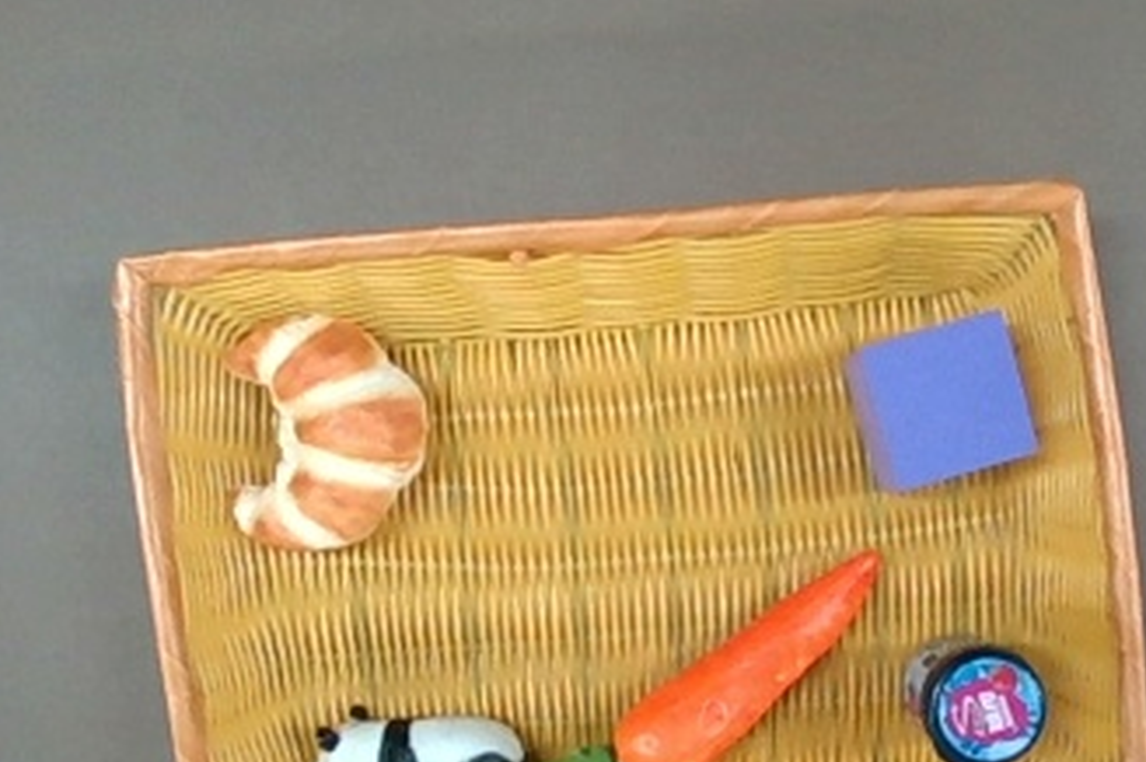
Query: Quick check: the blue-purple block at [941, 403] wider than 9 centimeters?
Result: No
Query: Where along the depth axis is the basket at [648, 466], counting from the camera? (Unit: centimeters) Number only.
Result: 60.9
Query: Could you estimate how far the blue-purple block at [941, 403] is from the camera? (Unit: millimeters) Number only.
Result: 551
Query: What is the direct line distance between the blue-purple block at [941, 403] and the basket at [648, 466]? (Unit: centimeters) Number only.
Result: 13.9
